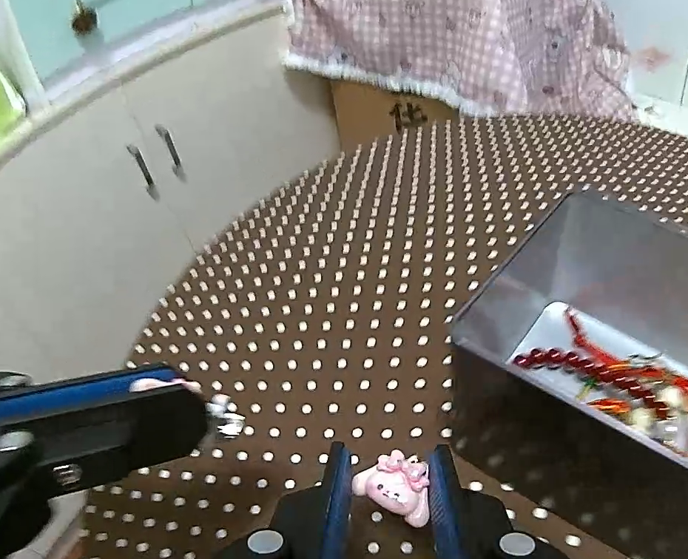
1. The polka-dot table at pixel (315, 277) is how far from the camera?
0.258 metres.
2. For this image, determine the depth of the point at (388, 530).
0.147 metres.
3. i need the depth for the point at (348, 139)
1.189 metres.
